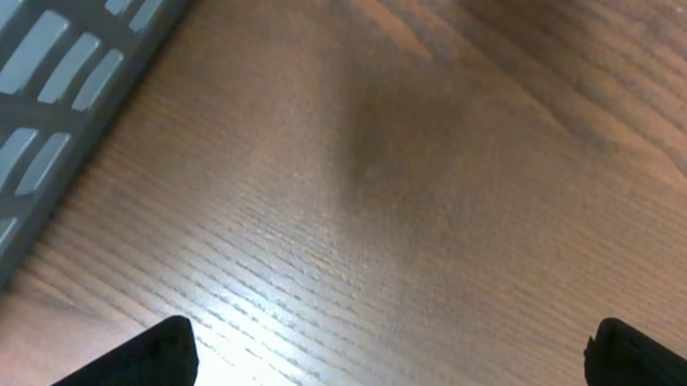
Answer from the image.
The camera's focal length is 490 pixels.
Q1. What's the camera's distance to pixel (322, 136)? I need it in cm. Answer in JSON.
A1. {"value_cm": 23.6}

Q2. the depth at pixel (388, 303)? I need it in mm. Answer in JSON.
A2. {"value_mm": 234}

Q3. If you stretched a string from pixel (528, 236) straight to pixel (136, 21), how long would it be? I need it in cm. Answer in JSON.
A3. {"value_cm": 19.5}

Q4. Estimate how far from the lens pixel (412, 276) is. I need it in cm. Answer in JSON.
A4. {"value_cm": 23.4}

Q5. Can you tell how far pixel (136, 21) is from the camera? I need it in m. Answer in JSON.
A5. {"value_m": 0.184}

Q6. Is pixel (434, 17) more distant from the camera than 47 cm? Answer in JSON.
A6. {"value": false}

